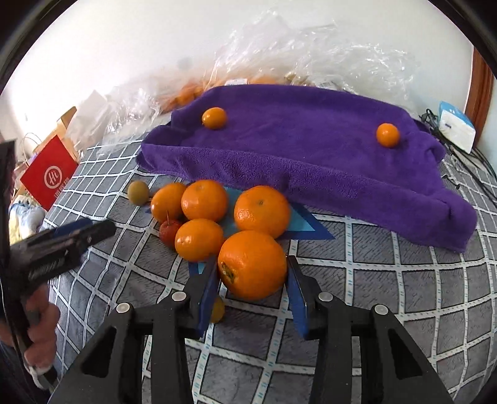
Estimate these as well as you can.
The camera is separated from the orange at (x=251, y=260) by four inches.
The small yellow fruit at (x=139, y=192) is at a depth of seven inches.
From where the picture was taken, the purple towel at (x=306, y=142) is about eight inches away.
